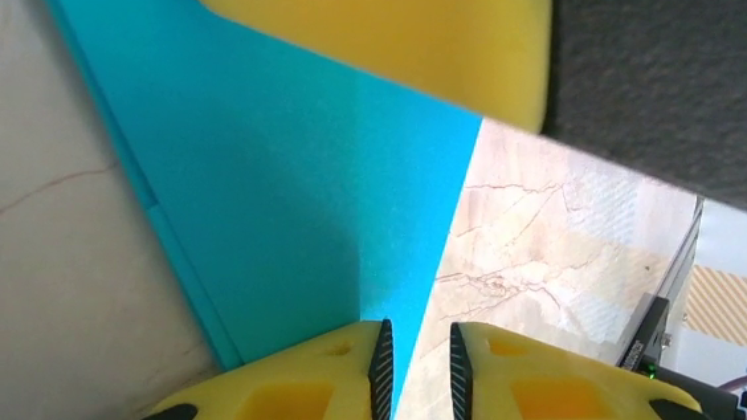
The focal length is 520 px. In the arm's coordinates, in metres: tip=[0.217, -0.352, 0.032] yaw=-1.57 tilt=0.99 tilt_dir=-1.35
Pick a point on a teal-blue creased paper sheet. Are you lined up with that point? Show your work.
Teal-blue creased paper sheet: at (296, 179)
Spot straight below the gripper: (363, 324)
Gap right in the image ≈ -0.014 m
Gap up in the image ≈ 0.034 m
Image right, in the arm's axes = (cos(yaw), sin(yaw)) = (cos(-1.57), sin(-1.57)) = (0.001, -1.000)
Image up, in the arm's axes = (-sin(yaw), cos(yaw)) = (1.000, 0.001)
Move = gap right × image right + gap up × image up = -0.014 × (0.001, -1.000) + 0.034 × (1.000, 0.001) = (0.034, 0.014) m
Goal = tip + move = (0.217, -0.352) + (0.034, 0.014) = (0.251, -0.338) m
Distance to move = √(0.034² + 0.014²) = 0.037 m
Lined up (within 0.02 m)? 0.037 ≥ 0.02, so no
